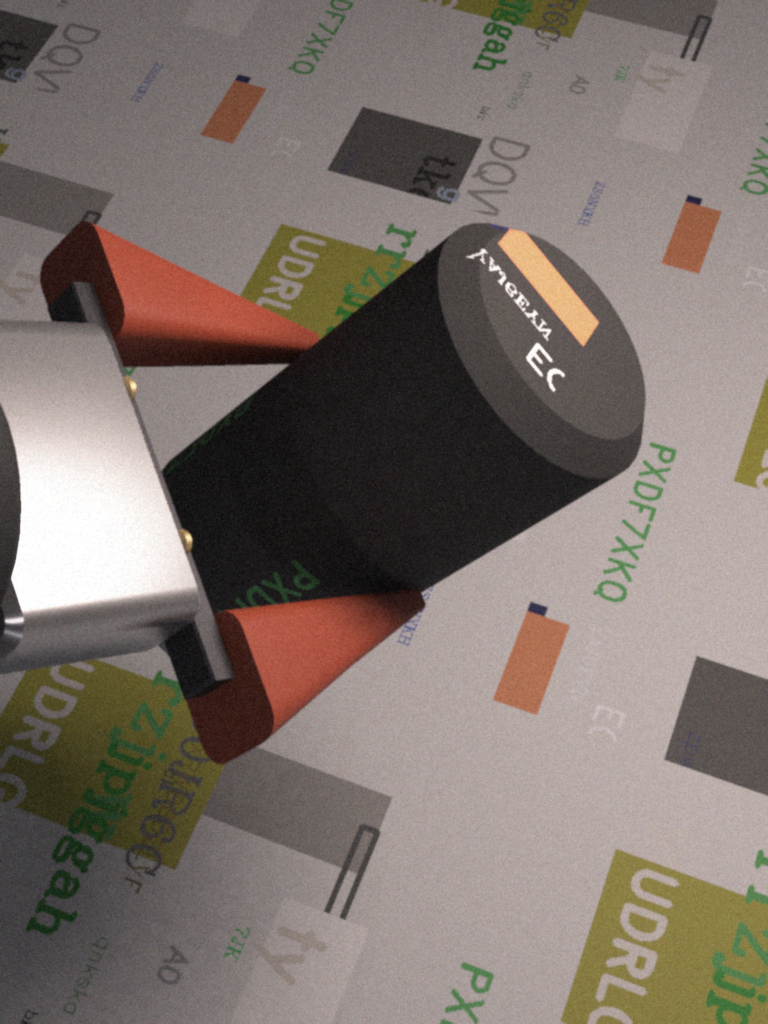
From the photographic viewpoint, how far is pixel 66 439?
27.6 centimetres

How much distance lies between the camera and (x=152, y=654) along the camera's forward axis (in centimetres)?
50.9

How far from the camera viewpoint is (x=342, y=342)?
1.049 ft

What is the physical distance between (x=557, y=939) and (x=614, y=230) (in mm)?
293

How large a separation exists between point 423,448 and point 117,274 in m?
0.073

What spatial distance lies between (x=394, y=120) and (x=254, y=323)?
33.3 centimetres

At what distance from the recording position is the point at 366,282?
59.5 cm

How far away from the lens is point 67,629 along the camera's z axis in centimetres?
25.9

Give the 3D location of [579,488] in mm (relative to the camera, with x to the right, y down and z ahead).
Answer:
(41, -5, 309)

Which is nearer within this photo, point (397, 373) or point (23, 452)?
point (23, 452)

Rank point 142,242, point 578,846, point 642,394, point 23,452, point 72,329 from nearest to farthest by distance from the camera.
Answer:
point 23,452 < point 72,329 < point 642,394 < point 578,846 < point 142,242

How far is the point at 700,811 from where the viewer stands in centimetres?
47.7

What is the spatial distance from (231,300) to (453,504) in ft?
0.235

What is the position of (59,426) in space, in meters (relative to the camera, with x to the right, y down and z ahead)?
(-0.061, -0.016, 0.276)

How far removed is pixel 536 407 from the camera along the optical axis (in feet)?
0.961

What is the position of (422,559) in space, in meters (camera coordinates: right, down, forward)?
(0.008, 0.010, 0.326)

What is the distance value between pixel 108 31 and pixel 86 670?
32.3 centimetres

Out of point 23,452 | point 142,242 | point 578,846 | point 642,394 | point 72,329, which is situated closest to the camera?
point 23,452

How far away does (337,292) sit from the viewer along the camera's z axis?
23.33 inches

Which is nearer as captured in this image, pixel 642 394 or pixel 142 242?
pixel 642 394

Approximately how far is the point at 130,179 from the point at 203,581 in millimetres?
327

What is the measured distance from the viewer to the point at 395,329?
0.999 feet
